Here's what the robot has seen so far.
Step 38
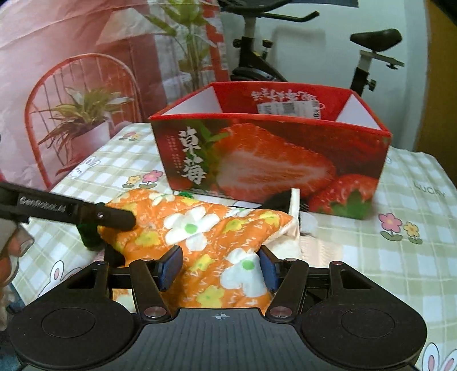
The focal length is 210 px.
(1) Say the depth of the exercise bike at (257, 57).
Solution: Roughly 35.1 inches
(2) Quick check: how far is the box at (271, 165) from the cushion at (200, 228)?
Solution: Roughly 5.0 inches
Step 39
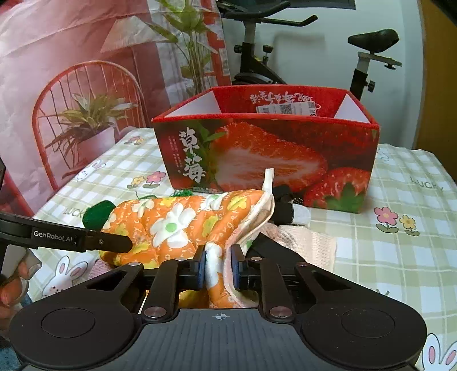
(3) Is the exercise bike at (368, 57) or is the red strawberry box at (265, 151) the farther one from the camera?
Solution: The exercise bike
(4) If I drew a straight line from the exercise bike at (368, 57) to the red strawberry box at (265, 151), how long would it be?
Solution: Roughly 32.9 inches
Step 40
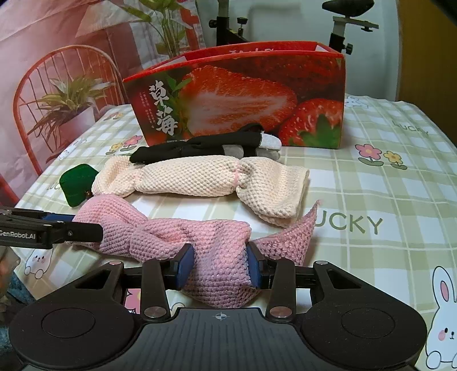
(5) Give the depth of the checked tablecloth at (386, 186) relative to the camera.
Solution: Roughly 7.4 inches
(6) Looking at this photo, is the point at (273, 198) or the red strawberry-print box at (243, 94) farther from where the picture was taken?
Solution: The red strawberry-print box at (243, 94)
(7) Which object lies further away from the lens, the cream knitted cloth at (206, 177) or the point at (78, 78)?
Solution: The point at (78, 78)
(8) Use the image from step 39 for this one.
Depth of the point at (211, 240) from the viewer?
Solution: Roughly 5.5 inches
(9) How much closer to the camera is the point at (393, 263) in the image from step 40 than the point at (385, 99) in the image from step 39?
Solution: 26.5 inches
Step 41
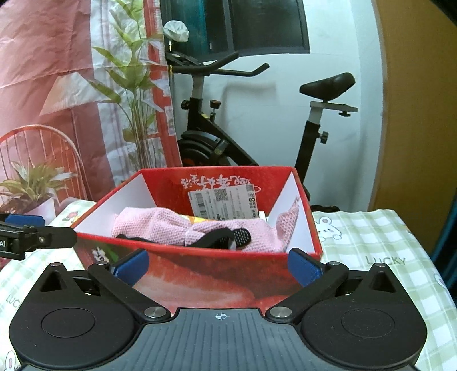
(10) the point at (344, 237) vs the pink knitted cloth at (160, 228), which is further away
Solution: The point at (344, 237)
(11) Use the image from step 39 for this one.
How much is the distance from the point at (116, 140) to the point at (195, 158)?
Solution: Roughly 20.1 inches
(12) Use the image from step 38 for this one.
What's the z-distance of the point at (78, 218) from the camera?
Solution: Roughly 5.1 inches
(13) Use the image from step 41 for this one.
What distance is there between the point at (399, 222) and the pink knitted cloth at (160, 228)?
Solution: Roughly 20.1 inches
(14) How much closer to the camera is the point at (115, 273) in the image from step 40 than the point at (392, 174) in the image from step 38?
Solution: 9.1 inches
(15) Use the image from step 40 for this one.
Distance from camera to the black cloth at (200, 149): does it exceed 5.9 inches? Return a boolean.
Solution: True
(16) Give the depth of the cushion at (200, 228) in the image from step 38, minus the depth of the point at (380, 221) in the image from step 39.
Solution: -2.4 inches
